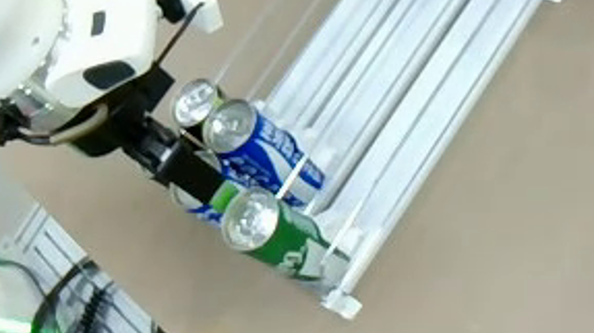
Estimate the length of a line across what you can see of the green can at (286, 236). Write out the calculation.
Real size ~ 5.0 cm
Endpoints: (272, 266), (300, 211)
Apparent size = sqrt((300 - 272)**2 + (266 - 211)**2) = 62 px
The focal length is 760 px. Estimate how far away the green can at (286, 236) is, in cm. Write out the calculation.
Depth = focal length * real size / apparent size = 760 * 5.0 / 62 = 61.3 cm
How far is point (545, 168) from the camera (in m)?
0.645
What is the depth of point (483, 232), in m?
0.645
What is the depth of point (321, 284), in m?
0.664
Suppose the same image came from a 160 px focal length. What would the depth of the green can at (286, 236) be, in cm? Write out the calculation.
Depth = focal length * real size / apparent size = 160 * 5.0 / 62 = 12.9 cm
